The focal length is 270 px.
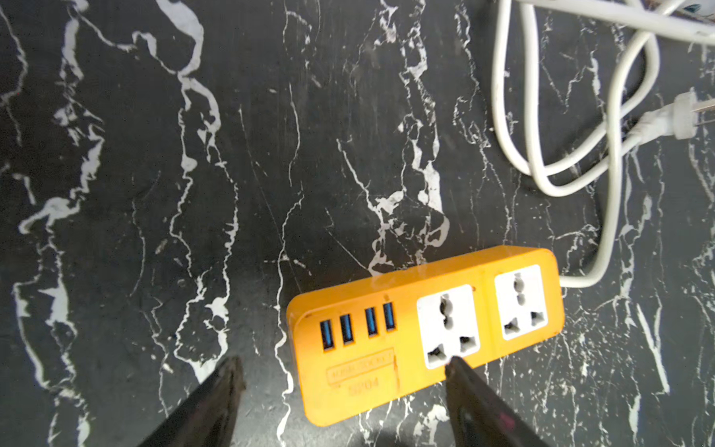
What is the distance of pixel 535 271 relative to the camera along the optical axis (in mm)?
156

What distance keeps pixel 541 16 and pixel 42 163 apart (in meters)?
0.324

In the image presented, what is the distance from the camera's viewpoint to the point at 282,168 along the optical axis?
142mm

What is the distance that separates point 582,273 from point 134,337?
0.292 metres

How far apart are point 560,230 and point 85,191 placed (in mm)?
291

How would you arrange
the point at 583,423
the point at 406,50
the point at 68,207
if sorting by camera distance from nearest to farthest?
the point at 68,207
the point at 406,50
the point at 583,423

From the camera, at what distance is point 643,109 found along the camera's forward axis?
0.815 ft

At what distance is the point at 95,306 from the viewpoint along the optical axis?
11.3 centimetres

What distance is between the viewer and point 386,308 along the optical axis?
0.410ft

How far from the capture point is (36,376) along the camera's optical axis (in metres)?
0.106

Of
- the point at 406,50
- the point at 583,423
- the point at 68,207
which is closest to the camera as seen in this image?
the point at 68,207

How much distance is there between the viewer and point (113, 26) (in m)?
0.117

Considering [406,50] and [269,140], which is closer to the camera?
[269,140]

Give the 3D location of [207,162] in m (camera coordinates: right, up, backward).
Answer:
(-0.075, 0.029, -0.130)

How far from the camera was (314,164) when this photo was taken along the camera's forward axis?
0.485ft

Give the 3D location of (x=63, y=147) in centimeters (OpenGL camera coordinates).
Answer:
(-12.9, 3.1, -11.0)

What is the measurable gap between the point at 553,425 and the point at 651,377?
0.113m

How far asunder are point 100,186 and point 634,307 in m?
0.375

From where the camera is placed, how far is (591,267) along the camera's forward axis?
21.9 cm

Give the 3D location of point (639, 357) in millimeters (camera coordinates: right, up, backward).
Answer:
(232, -103, -234)

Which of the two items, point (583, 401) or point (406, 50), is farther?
point (583, 401)

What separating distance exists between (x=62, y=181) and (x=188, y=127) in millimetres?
56

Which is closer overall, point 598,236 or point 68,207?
point 68,207
